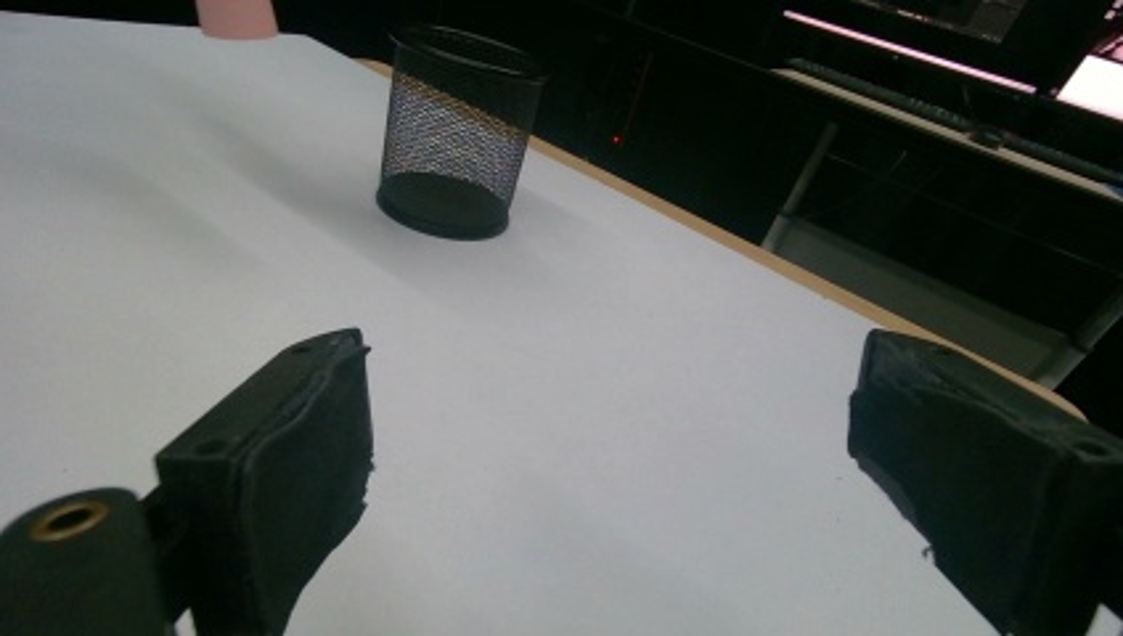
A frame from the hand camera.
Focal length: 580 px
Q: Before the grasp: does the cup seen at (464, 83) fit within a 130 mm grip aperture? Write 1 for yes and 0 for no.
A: 1
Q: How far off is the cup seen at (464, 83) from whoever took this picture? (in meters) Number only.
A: 0.289
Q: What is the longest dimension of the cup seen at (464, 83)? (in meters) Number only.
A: 0.126
